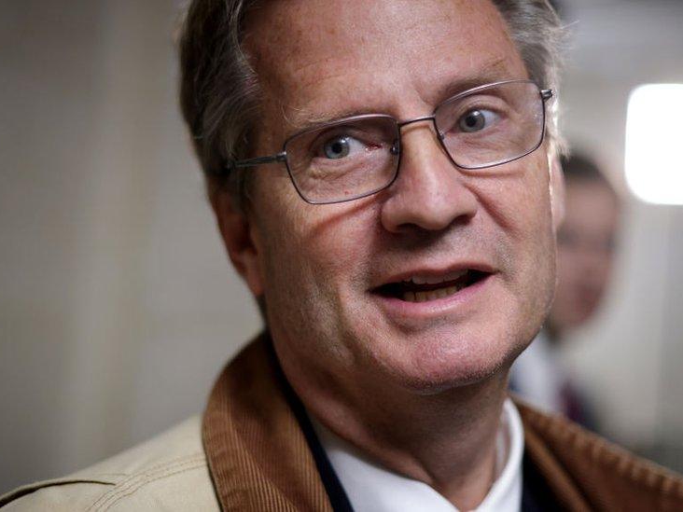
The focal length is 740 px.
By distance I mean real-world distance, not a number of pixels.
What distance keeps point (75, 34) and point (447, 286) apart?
2039 millimetres

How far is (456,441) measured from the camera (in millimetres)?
1230

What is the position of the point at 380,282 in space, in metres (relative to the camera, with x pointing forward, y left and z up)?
(1.12, -0.06, -0.04)

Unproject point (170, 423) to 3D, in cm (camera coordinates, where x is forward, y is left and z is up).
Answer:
(311, 72, -71)

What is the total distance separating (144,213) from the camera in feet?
9.96

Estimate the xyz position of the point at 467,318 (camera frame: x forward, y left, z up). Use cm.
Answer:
(111, -19, -9)

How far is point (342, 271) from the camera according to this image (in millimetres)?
1130

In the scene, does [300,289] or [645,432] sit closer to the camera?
[300,289]

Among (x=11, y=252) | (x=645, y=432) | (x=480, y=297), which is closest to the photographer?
(x=480, y=297)

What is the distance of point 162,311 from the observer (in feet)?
10.2

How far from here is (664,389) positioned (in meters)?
4.69

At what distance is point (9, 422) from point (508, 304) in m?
1.90

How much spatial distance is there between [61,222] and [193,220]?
2.16 ft

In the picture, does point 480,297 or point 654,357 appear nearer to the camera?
point 480,297

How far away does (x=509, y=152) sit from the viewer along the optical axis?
121 cm

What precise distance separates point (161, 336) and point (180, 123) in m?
0.89

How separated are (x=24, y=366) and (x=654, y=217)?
390 centimetres

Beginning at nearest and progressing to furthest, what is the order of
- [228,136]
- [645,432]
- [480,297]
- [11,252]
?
[480,297] < [228,136] < [11,252] < [645,432]

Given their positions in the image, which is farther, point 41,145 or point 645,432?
point 645,432

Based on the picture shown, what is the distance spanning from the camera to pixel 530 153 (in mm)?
1219

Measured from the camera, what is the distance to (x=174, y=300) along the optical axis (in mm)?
3120

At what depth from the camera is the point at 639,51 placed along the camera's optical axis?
4750mm

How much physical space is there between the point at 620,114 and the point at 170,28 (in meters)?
3.09
